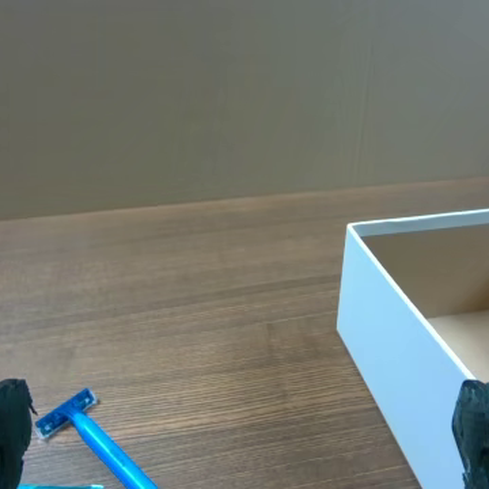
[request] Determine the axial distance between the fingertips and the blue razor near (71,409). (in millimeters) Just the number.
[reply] 148
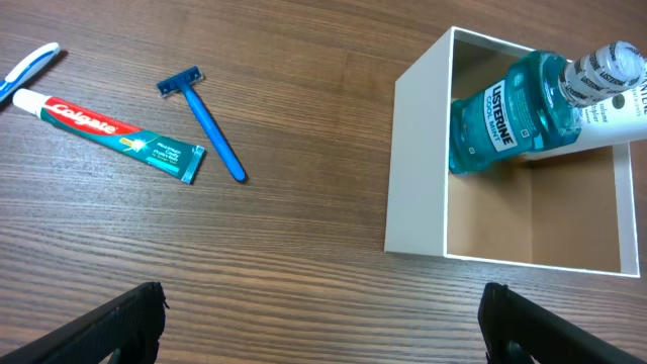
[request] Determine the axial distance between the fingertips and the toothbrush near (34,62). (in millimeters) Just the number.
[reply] 215
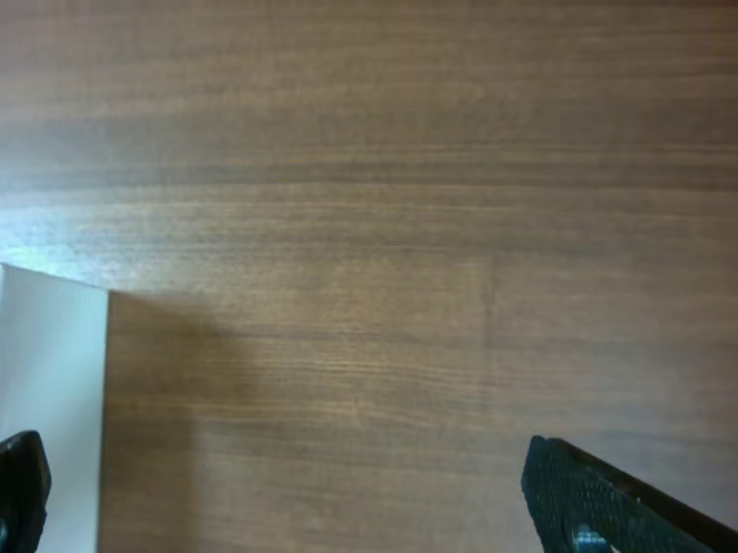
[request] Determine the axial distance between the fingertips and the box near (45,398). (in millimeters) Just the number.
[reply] 133
